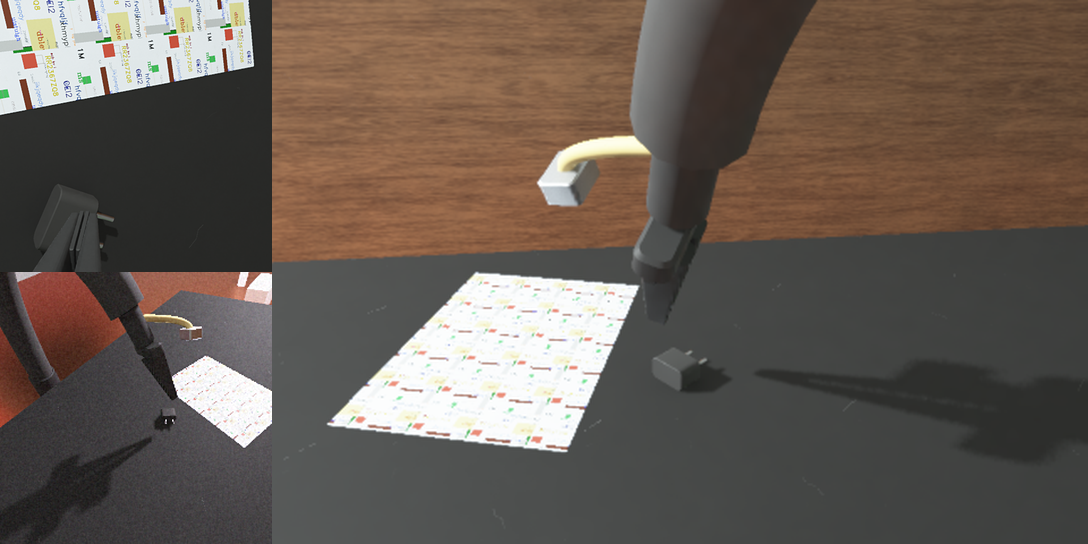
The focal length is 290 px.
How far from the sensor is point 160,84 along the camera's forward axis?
21.6cm

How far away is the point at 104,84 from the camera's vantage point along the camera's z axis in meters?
0.197

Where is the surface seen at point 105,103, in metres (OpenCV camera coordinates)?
(-0.021, -0.023, 0.199)

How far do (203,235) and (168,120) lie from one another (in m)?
0.106

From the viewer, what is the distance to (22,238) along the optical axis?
0.184m

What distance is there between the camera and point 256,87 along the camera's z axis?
25.7cm

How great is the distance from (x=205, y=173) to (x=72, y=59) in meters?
0.140

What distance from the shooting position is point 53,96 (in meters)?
0.183

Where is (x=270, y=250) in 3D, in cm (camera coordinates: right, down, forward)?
(13.0, 11.2, 28.8)

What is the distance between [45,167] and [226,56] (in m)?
0.166

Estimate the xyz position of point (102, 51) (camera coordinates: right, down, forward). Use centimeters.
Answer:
(-2.3, -5.6, 19.4)

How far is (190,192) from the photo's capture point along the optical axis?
239mm

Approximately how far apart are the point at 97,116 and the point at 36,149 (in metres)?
0.046

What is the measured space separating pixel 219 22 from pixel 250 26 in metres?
0.032

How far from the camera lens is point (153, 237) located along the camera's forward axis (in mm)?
228

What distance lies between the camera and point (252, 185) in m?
0.268

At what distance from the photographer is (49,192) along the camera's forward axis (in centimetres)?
18.9

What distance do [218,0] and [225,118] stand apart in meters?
0.093
